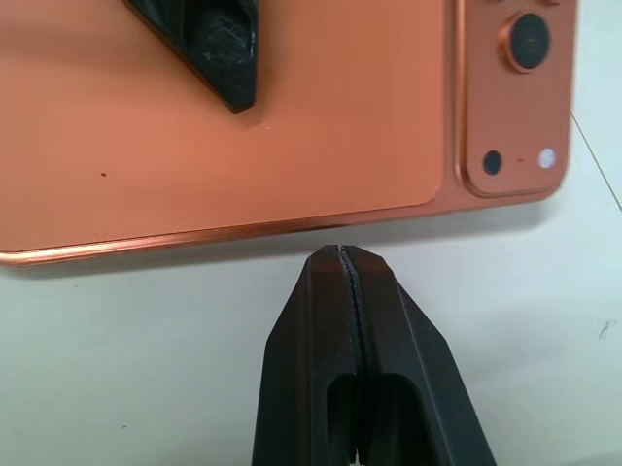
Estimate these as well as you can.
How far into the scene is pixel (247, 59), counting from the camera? approximately 8.4 centimeters
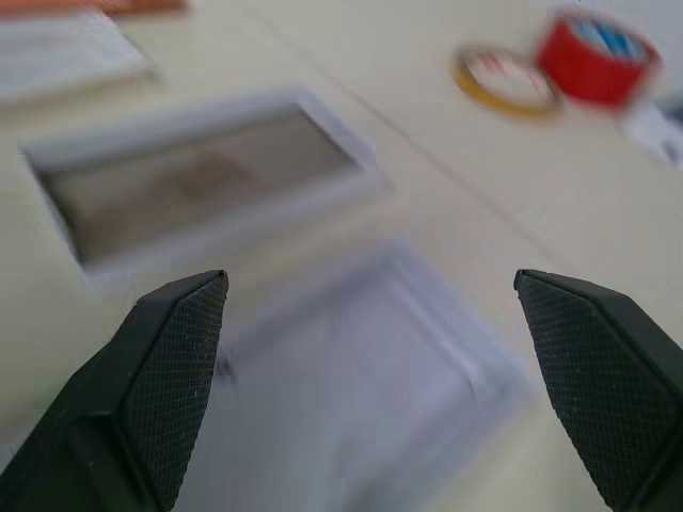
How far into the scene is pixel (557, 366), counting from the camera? approximately 8.5 centimeters
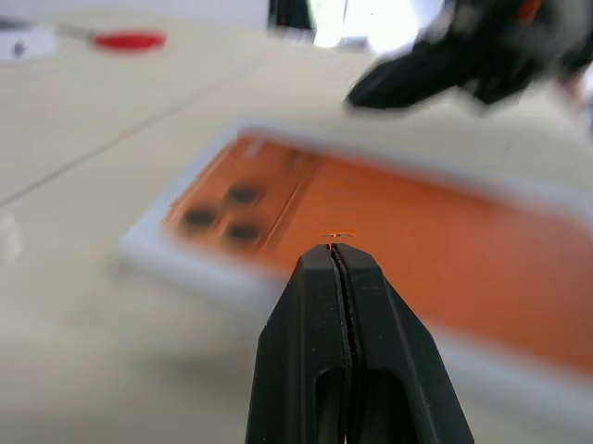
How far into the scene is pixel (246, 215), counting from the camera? approximately 14.0 centimeters
